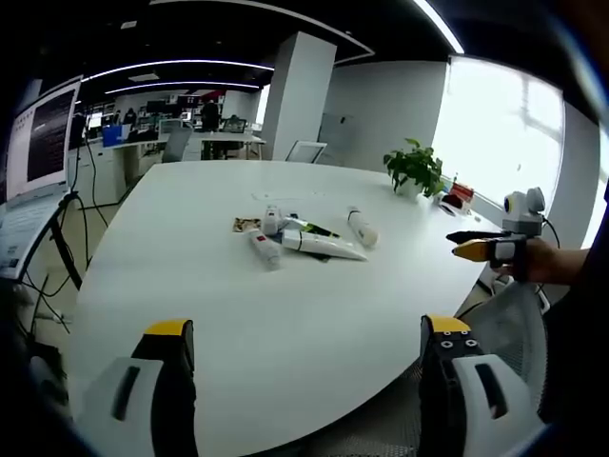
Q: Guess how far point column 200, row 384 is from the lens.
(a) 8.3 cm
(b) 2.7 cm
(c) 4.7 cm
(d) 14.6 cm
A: d
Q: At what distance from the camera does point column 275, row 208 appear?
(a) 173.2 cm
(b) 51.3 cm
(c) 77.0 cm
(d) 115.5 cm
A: b
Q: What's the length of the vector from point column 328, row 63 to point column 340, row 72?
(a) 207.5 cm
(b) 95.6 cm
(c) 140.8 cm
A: b
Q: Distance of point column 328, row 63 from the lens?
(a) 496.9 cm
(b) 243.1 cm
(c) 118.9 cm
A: b
